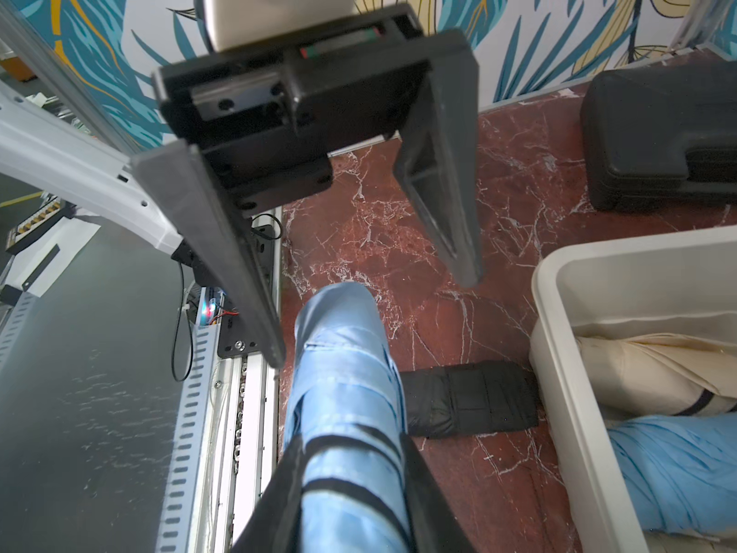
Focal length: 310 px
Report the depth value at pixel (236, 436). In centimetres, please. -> Around 35.8 cm
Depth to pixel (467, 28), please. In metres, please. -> Around 0.508 m
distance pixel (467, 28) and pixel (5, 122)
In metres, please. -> Around 0.589 m
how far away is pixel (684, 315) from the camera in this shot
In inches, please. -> Around 11.6 in
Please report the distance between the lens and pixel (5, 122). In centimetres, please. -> Around 22.5 cm
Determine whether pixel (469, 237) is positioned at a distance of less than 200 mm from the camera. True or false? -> True
